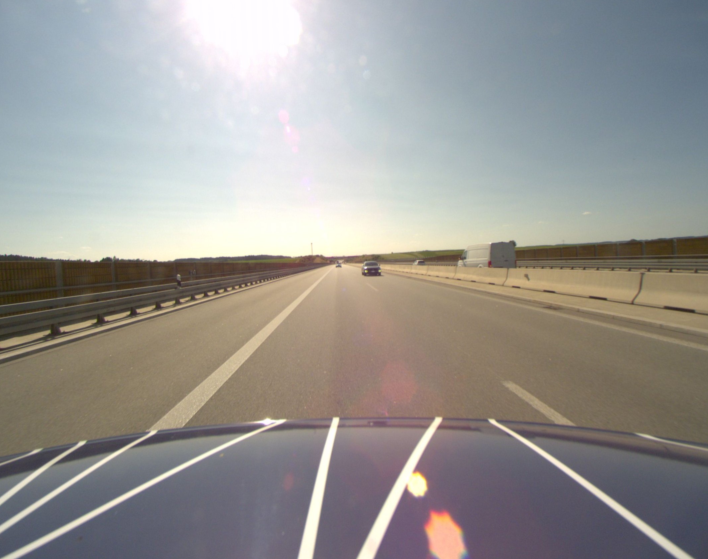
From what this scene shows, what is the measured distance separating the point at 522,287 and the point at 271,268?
88.5 ft

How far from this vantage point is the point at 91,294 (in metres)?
8.97

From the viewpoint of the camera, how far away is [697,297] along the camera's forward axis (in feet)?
22.6

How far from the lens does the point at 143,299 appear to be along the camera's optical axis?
938 centimetres

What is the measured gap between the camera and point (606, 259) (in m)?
26.5

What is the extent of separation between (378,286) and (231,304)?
9308mm

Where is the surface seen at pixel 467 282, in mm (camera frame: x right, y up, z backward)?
(6433, -127, -17996)

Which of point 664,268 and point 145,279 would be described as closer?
point 145,279

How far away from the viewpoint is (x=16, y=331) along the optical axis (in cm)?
560

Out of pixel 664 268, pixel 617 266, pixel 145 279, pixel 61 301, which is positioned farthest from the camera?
pixel 617 266

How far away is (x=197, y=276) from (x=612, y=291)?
1724 centimetres

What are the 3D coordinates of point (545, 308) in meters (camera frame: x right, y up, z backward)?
(5.75, -0.86, -9.64)

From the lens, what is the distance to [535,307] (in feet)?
32.8

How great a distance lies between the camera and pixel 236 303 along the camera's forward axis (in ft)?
41.9

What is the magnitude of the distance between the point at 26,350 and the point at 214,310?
5.43 m

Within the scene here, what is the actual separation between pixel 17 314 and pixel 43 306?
209 cm

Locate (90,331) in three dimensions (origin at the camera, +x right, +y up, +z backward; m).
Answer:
(-6.83, -1.35, -7.47)

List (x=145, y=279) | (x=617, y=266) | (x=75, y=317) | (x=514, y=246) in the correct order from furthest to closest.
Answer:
(x=617, y=266)
(x=514, y=246)
(x=145, y=279)
(x=75, y=317)

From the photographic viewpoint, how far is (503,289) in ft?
44.5

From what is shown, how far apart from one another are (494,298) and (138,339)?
39.2 ft

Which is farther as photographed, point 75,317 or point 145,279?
point 145,279

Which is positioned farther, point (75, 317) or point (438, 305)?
point (438, 305)

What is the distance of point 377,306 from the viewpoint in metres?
10.9
